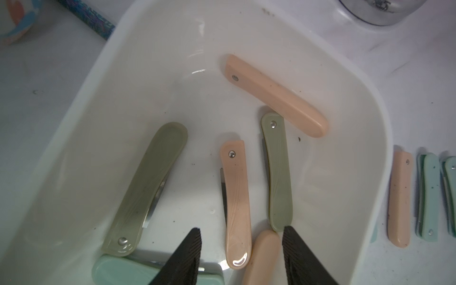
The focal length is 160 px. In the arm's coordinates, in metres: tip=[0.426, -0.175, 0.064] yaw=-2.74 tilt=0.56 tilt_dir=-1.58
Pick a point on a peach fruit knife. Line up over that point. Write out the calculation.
Peach fruit knife: at (235, 205)
Going straight down, the gripper lands at: (225, 211)
Offset right in the image ≈ 0.008 m
Offset up in the image ≈ 0.004 m
Image right, in the arm's axes = (cos(yaw), sin(yaw)) = (cos(-2.74), sin(-2.74)) = (-0.920, -0.391)
Image up, in the arm's axes = (-sin(yaw), cos(yaw)) = (0.391, -0.920)
Move = offset right × image right + offset up × image up = 0.008 × (-0.920, -0.391) + 0.004 × (0.391, -0.920) = (-0.006, -0.007) m
Goal = tip + move = (0.426, -0.175) + (-0.006, -0.007) = (0.420, -0.182) m
Distance to move = √((-0.006)² + (-0.007)²) = 0.009 m
Lined up already (within 0.02 m)? 0.009 < 0.02, so yes
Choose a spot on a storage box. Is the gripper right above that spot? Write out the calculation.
Storage box: at (365, 123)
Going straight down, the gripper lands at: (225, 211)
Offset right in the image ≈ 0.088 m
Offset up in the image ≈ 0.064 m
Image right, in the arm's axes = (cos(yaw), sin(yaw)) = (cos(-2.74), sin(-2.74)) = (-0.920, -0.391)
Image up, in the arm's axes = (-sin(yaw), cos(yaw)) = (0.391, -0.920)
Move = offset right × image right + offset up × image up = 0.088 × (-0.920, -0.391) + 0.064 × (0.391, -0.920) = (-0.056, -0.093) m
Goal = tip + move = (0.426, -0.175) + (-0.056, -0.093) = (0.370, -0.268) m
Distance to move = √((-0.056)² + (-0.093)²) = 0.109 m
Lined up (within 0.02 m)? 0.109 ≥ 0.02, so no
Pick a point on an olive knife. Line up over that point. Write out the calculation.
Olive knife: at (277, 172)
Going straight down, the gripper lands at: (225, 211)
Offset right in the image ≈ 0.046 m
Offset up in the image ≈ 0.028 m
Image right, in the arm's axes = (cos(yaw), sin(yaw)) = (cos(-2.74), sin(-2.74)) = (-0.920, -0.391)
Image up, in the arm's axes = (-sin(yaw), cos(yaw)) = (0.391, -0.920)
Move = offset right × image right + offset up × image up = 0.046 × (-0.920, -0.391) + 0.028 × (0.391, -0.920) = (-0.031, -0.044) m
Goal = tip + move = (0.426, -0.175) + (-0.031, -0.044) = (0.395, -0.219) m
Distance to move = √((-0.031)² + (-0.044)²) = 0.054 m
Lined up already (within 0.02 m)? 0.054 ≥ 0.02, so no
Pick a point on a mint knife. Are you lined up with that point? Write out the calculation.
Mint knife: at (118, 270)
Going straight down, the gripper lands at: (225, 211)
Offset right in the image ≈ -0.075 m
Offset up in the image ≈ -0.031 m
Image right, in the arm's axes = (cos(yaw), sin(yaw)) = (cos(-2.74), sin(-2.74)) = (-0.920, -0.391)
Image up, in the arm's axes = (-sin(yaw), cos(yaw)) = (0.391, -0.920)
Move = offset right × image right + offset up × image up = -0.075 × (-0.920, -0.391) + (-0.031) × (0.391, -0.920) = (0.057, 0.058) m
Goal = tip + move = (0.426, -0.175) + (0.057, 0.058) = (0.483, -0.117) m
Distance to move = √(0.057² + 0.058²) = 0.081 m
Lined up (within 0.02 m)? 0.081 ≥ 0.02, so no
